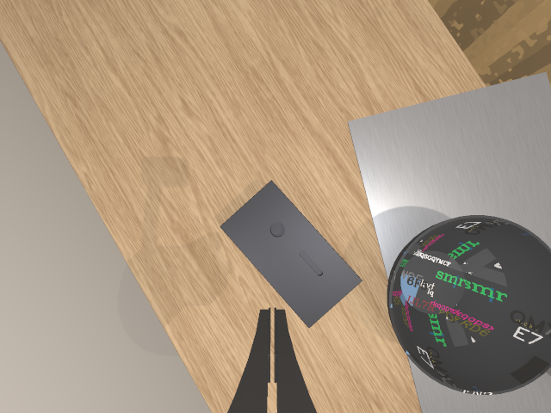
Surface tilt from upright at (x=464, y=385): 13 degrees
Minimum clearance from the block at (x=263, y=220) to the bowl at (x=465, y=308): 0.023 meters
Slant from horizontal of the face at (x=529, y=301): 64 degrees
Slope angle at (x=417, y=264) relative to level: 0 degrees
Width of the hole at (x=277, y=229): 0.015 meters
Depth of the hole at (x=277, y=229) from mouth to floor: 0.010 meters
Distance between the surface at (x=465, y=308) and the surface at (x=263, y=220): 0.253 meters
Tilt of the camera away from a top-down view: 3 degrees
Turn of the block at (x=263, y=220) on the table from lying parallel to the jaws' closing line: 48 degrees
